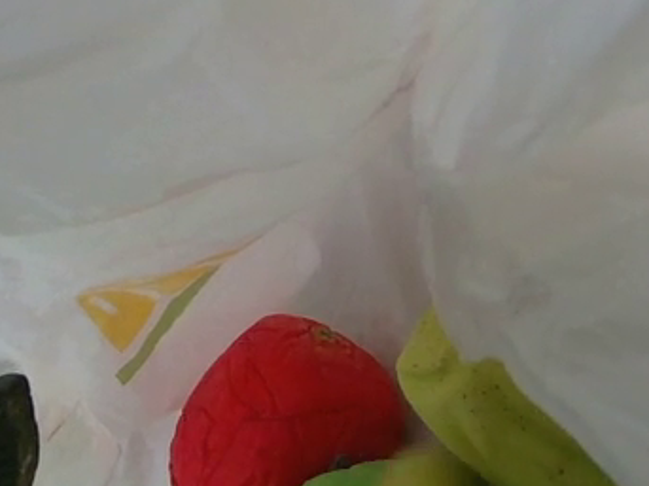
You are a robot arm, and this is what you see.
Prompt: Determine if the bag at pixel 525,106 is positioned left of the end effector. Return a boolean.
Response: false

Prompt: Is the bag at pixel 525,106 beyond where the jaws end up after a 2 inches advance along their pointing direction? Return a boolean.
Response: true

